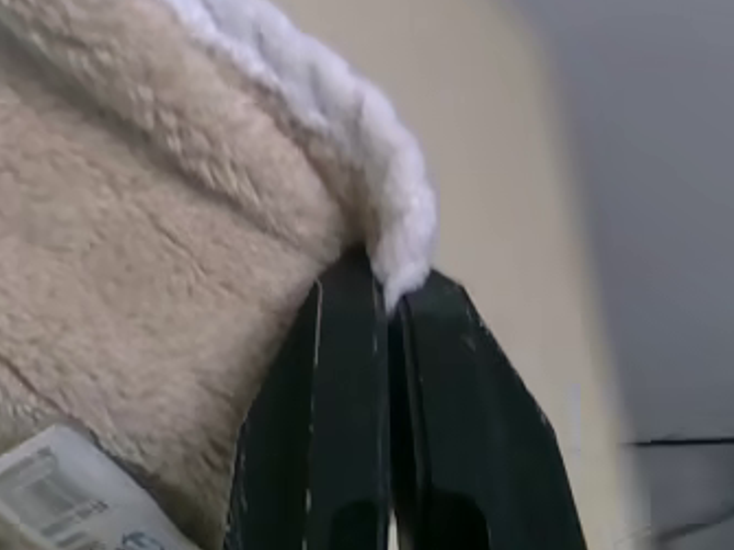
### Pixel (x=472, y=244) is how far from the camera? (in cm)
58.8 centimetres.

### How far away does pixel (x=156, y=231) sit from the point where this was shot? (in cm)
11.5 centimetres.

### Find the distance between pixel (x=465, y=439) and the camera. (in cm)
8.8 centimetres.

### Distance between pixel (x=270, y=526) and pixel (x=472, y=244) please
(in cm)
51.8 centimetres.

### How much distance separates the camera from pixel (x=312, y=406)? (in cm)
8.8 centimetres.

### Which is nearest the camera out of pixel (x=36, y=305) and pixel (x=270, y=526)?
Pixel (x=270, y=526).

